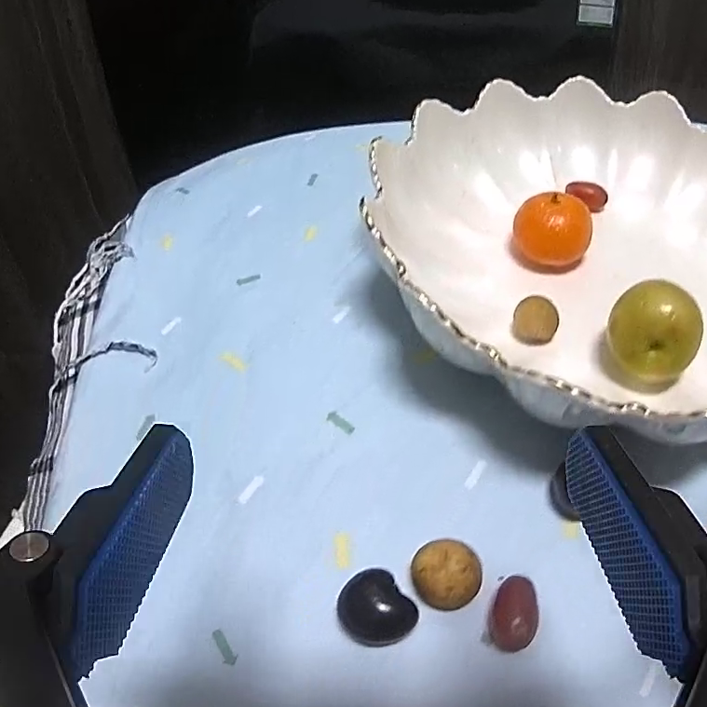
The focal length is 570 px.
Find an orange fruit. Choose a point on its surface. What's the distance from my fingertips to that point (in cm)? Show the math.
Where the fingertips would meet: pixel (377, 429), depth ≈ 13.1 cm
Orange fruit: pixel (553, 224), depth ≈ 30.3 cm
Forward = object depth − fingertip depth = 30.3 − 13.1 = 17.2 cm
Right of the fingertips ≈ 9.7 cm
Down from the fingertips ≈ -6.6 cm
Straight-line distance = √(forward² + right² + down²) = √(17.2² + 9.7² + (-6.6)²) = 20.8 cm
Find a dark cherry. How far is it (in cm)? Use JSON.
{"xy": [377, 615], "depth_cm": 17.2}
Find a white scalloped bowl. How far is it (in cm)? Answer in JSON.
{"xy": [699, 211], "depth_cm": 34.1}
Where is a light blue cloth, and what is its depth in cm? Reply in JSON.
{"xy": [341, 446], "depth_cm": 24.6}
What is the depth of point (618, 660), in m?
0.164
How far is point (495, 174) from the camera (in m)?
0.369
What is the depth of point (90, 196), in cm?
64.6
